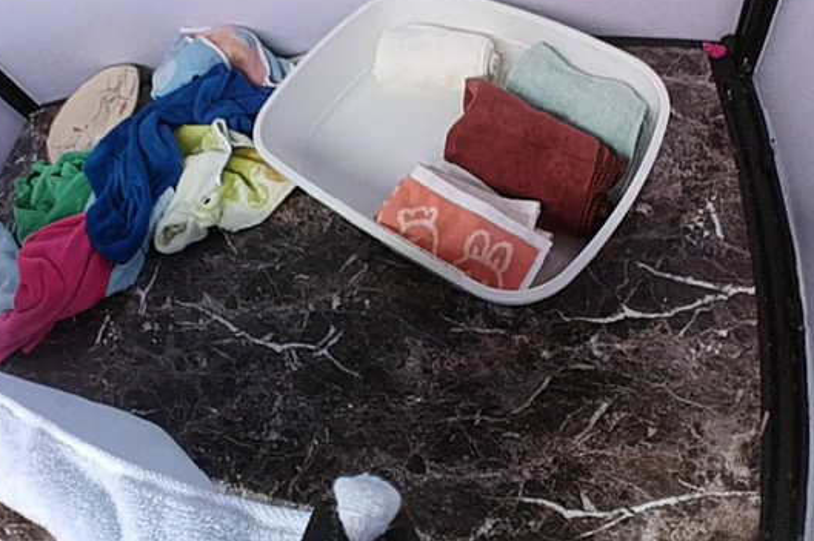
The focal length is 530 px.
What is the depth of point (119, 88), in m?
0.760
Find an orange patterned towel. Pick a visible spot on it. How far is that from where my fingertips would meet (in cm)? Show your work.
Where the fingertips would meet: pixel (358, 515), depth: about 9.4 cm
Orange patterned towel: pixel (460, 228), depth: about 40.3 cm
Forward = object depth - fingertip depth = 40.3 - 9.4 = 30.9 cm
Right of the fingertips: about 8.0 cm
Down from the fingertips: about -6.8 cm
Straight-line distance = sqrt(forward^2 + right^2 + down^2) = sqrt(30.9^2 + 8.0^2 + (-6.8)^2) = 32.6 cm
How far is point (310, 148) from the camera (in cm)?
56.6
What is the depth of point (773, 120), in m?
0.458
